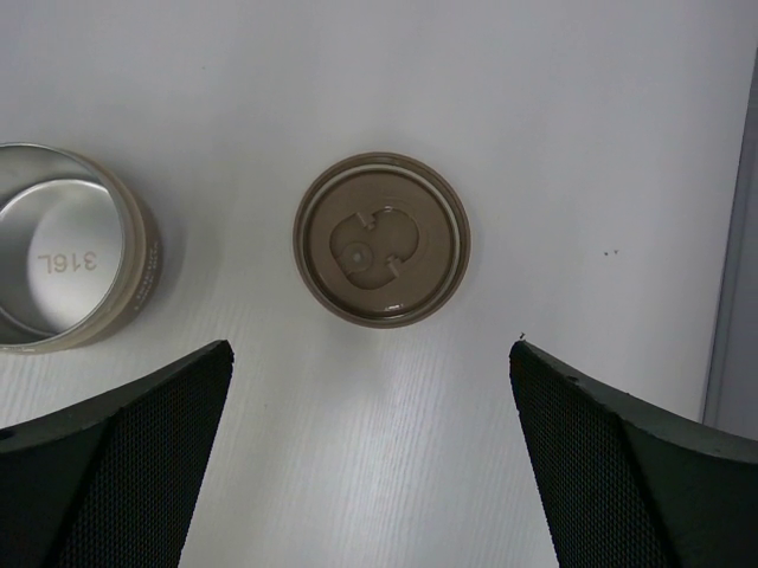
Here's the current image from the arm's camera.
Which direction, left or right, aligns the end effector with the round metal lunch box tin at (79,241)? Left.
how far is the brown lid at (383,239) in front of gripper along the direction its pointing 0.143 m.
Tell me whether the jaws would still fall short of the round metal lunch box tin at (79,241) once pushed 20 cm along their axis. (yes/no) No.
